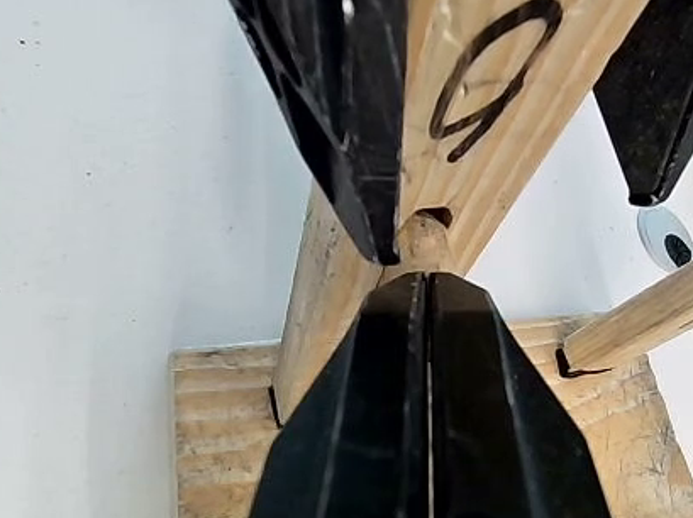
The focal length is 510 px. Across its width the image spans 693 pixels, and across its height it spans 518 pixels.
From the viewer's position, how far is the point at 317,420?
0.213 feet

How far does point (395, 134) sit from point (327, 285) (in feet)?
0.195

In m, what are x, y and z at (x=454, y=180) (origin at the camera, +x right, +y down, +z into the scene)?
(0.021, -0.016, 0.100)

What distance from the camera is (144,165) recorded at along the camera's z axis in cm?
21.8

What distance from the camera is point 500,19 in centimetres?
7.2

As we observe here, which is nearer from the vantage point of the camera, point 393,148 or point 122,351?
point 393,148

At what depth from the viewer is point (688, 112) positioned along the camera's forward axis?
0.274 ft

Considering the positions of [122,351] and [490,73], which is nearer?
[490,73]

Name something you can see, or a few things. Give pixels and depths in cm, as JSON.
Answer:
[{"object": "tilted leg", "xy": [546, 0], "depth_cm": 7.0}]

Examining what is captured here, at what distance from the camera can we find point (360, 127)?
6.8 centimetres

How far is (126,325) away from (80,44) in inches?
4.88

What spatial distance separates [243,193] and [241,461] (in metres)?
0.107

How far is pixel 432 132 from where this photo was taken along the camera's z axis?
8.8 cm

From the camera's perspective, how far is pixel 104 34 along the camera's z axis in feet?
0.781

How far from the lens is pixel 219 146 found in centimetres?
23.1

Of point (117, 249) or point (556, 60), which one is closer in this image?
point (556, 60)

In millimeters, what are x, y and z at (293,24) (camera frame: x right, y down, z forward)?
(-6, -29, 65)

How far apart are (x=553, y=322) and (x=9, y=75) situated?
0.840 ft
